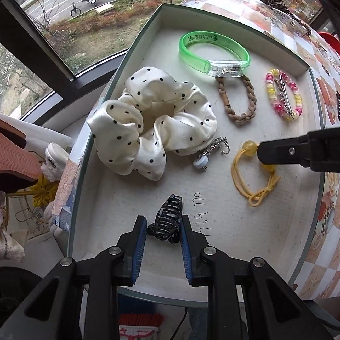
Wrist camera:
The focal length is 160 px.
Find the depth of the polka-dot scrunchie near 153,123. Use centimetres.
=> Approx. 11.8cm
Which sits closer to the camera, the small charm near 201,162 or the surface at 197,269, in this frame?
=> The surface at 197,269
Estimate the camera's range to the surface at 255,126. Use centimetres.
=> Approx. 13.9cm
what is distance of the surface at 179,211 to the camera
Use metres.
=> Approx. 0.120m
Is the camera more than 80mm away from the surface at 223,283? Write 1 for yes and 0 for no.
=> 0
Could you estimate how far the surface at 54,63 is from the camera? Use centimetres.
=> Approx. 33.9cm
